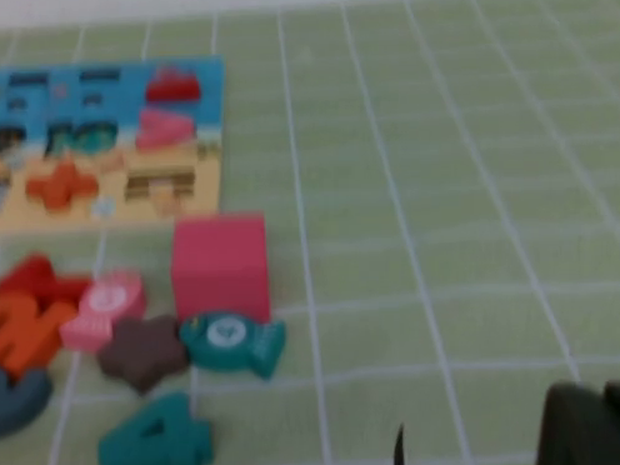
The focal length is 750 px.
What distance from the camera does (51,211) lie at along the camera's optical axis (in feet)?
1.25

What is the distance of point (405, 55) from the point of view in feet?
1.73

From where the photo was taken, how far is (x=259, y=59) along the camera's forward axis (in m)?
0.53

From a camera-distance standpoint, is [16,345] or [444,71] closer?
[16,345]

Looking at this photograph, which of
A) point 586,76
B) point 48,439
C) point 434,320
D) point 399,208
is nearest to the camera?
point 48,439

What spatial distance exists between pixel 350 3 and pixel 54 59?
0.23 meters

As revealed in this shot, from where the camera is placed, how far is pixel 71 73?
0.51m

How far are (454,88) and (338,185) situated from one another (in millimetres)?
134

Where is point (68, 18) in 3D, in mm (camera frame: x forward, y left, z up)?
(606, 195, 173)

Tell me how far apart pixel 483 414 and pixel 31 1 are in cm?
49.0

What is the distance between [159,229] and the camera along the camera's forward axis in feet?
1.23

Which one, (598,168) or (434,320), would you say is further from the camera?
(598,168)

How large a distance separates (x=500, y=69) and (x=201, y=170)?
0.732 feet

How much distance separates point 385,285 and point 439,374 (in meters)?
0.06

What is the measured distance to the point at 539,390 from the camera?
294mm

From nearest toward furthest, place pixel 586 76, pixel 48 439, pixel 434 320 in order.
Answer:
pixel 48 439 < pixel 434 320 < pixel 586 76

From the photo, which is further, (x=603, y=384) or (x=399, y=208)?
(x=399, y=208)

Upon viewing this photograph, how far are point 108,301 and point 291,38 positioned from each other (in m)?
0.30

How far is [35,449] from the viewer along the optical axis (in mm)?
273

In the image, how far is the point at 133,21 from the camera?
0.59 meters

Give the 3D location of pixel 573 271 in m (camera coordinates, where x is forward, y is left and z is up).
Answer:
(0.348, -0.119, -0.018)

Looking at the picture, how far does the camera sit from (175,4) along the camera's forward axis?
0.61 meters

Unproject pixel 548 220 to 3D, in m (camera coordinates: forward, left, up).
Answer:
(0.378, -0.117, 0.006)
